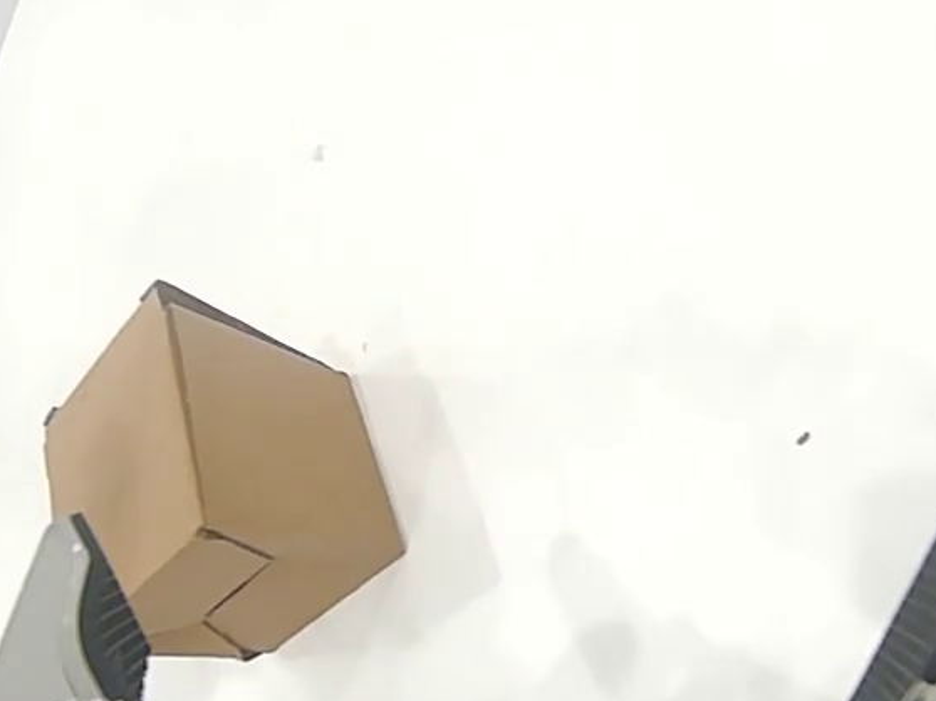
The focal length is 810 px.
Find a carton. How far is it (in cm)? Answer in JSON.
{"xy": [225, 485], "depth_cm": 22.8}
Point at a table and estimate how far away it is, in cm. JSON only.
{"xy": [720, 41], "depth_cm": 24.2}
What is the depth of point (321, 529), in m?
0.25
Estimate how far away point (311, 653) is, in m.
0.29
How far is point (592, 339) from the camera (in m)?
0.25
